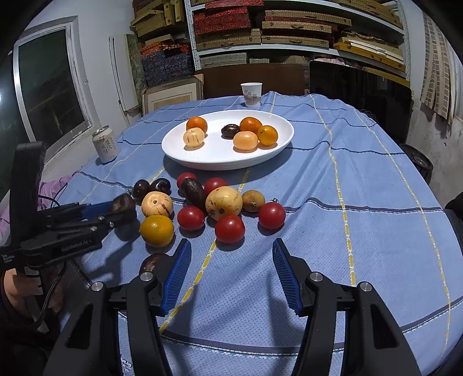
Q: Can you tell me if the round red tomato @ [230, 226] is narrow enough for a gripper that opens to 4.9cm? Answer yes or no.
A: Yes.
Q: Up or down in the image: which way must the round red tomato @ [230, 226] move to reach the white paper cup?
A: Up.
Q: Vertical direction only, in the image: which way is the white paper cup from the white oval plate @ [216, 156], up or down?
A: Up.
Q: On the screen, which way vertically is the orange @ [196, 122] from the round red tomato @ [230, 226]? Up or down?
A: Up.
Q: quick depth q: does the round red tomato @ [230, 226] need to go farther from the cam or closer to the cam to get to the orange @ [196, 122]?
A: Farther.
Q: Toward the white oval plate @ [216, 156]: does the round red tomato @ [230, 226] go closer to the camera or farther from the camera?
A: Farther.
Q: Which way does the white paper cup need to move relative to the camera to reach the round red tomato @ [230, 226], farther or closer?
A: Closer.
